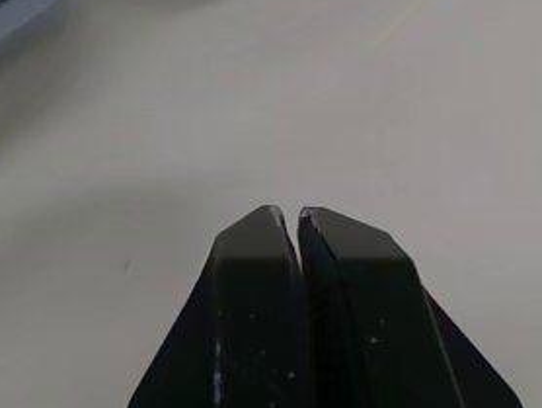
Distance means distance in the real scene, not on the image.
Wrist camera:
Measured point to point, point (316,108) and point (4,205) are 6 cm apart.
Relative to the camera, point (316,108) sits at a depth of 15 cm.
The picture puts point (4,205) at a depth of 12 cm.
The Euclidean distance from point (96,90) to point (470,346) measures 9 cm.
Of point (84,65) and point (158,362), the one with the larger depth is point (84,65).
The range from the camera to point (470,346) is 7 cm.
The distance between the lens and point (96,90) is 13 cm.
